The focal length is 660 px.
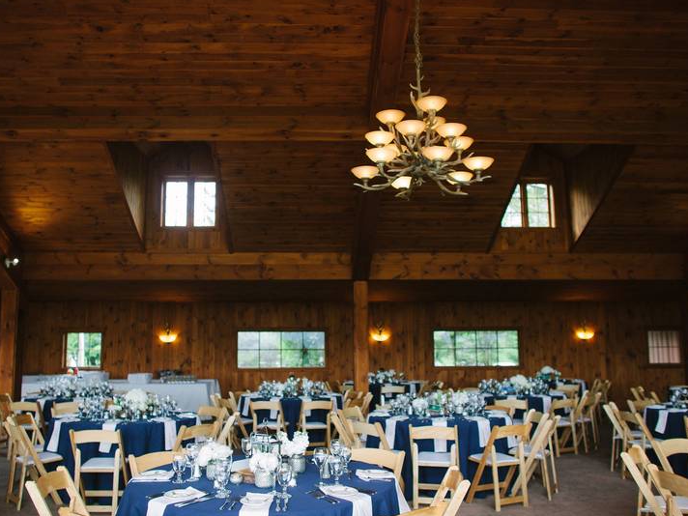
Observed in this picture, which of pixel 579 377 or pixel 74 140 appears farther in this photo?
pixel 579 377

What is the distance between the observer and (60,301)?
14.5 metres

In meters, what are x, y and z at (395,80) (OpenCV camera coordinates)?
(0.62, -2.13, 7.96)

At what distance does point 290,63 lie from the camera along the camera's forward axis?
8.43 meters

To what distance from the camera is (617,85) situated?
29.1 ft

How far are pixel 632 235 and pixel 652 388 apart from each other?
16.0 ft

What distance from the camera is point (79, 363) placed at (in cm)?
1450

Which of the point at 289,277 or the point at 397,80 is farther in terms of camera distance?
the point at 289,277

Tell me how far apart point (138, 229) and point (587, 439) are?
855 centimetres

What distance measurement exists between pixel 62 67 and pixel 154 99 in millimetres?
1175

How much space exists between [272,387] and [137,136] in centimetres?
429

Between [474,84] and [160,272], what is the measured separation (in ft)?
21.9

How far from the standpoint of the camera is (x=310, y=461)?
4.61 m

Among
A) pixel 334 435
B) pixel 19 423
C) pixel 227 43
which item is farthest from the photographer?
pixel 334 435

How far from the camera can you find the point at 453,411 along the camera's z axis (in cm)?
725

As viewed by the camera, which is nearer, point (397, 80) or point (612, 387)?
point (397, 80)

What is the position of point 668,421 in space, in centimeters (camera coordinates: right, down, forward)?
(397, 201, 809)

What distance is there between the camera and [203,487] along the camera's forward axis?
12.6 ft

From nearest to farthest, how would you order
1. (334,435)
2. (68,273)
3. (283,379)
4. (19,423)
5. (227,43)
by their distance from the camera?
1. (19,423)
2. (227,43)
3. (334,435)
4. (68,273)
5. (283,379)

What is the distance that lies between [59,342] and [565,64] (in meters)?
11.8

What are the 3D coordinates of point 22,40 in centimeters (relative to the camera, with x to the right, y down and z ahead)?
(-395, -267, 803)

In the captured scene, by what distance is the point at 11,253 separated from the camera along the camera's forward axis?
11539mm

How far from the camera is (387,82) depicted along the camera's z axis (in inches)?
314
